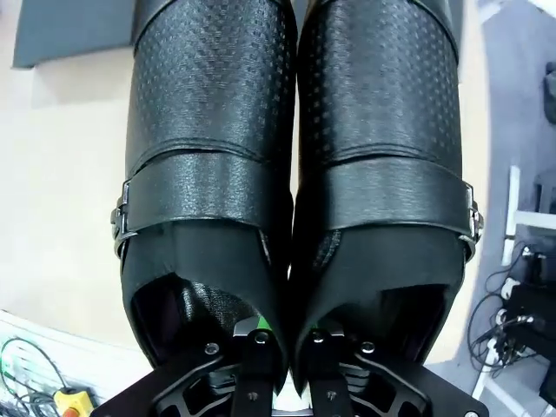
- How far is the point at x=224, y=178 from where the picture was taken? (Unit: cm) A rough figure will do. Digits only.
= 10
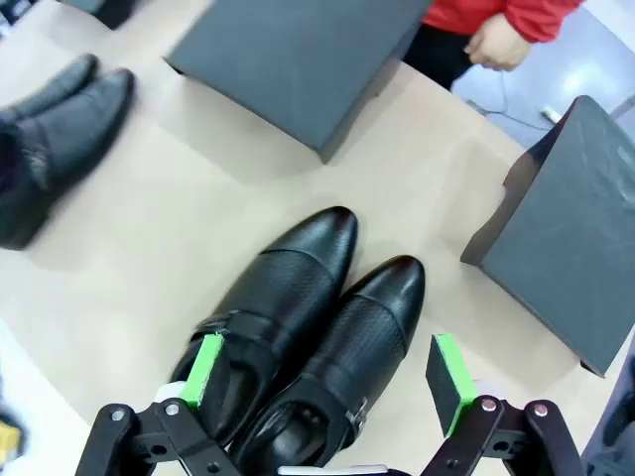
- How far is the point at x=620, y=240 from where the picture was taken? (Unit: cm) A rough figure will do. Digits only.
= 28
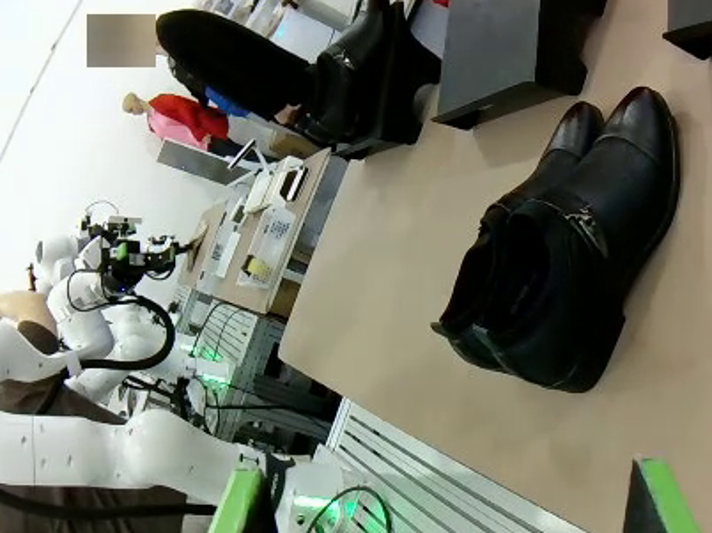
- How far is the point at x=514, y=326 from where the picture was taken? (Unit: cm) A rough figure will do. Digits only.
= 45
